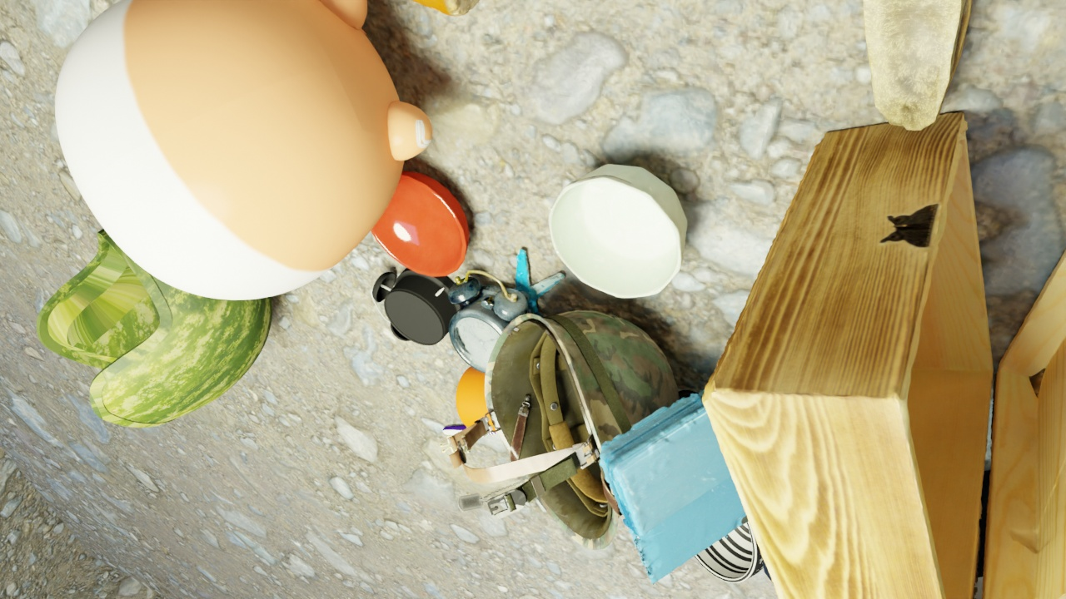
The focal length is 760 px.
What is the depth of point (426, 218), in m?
0.756
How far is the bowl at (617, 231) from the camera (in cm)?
63.9
